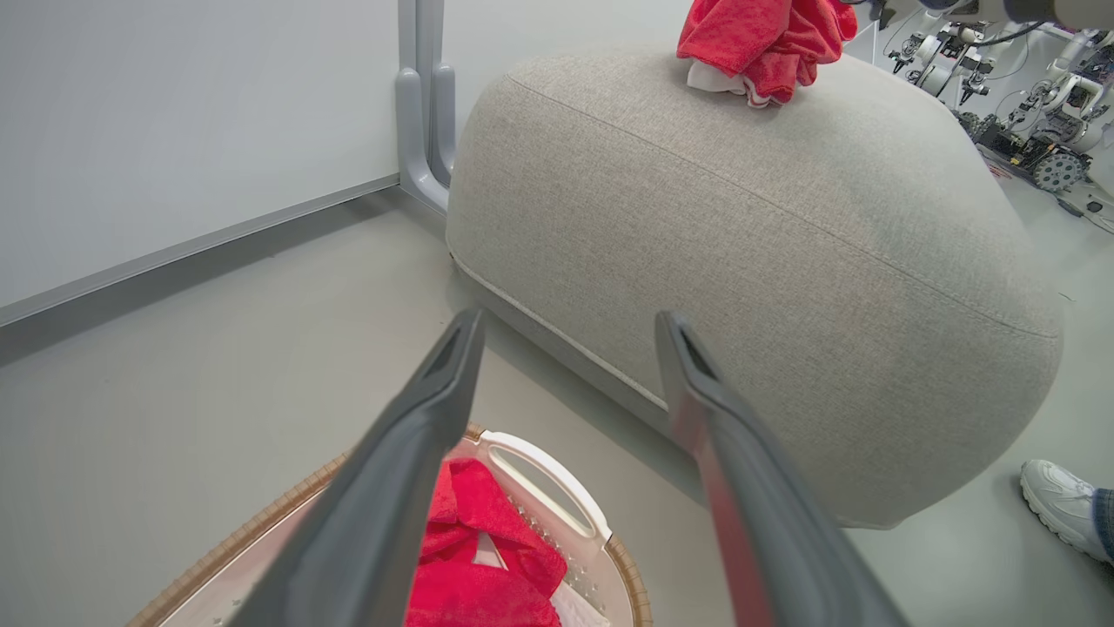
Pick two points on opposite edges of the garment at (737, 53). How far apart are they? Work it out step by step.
Real size ≈ 14.6 cm
Opposite edges: (677, 53), (841, 53)
Size in pixels = 841 − 677 = 164 px
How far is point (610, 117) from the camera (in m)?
0.358
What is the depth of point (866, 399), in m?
0.304
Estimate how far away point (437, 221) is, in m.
0.723
